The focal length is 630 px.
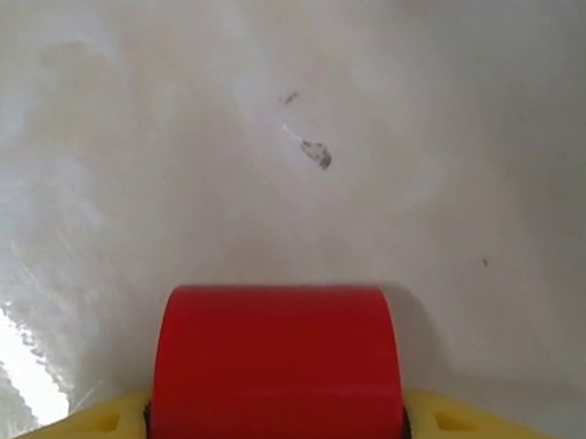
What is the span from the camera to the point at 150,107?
9.7 centimetres

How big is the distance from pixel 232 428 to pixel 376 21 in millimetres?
64

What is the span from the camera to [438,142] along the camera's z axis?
0.099 meters

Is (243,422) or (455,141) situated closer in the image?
(243,422)

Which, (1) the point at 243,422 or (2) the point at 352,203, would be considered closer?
(1) the point at 243,422

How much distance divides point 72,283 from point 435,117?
6.2 centimetres

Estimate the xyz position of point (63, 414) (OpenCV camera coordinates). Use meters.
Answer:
(-0.036, 0.030, 0.097)

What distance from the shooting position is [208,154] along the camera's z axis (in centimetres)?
9.8

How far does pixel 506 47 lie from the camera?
10.0 centimetres

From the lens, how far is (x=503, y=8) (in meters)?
0.099

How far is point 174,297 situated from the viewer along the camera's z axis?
0.304ft

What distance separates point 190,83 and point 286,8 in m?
0.019

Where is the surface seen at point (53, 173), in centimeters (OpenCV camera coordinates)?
(-3.7, -0.7, 9.7)

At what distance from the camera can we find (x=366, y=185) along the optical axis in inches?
3.89

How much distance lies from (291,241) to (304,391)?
2.6cm

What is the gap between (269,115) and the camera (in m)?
0.098

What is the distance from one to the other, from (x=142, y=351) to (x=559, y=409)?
0.066 metres

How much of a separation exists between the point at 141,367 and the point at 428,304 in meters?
0.046

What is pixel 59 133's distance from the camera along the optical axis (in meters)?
0.097

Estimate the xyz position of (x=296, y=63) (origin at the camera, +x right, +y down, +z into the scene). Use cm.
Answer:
(0.0, -2.5, 9.8)

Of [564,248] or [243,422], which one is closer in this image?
[243,422]
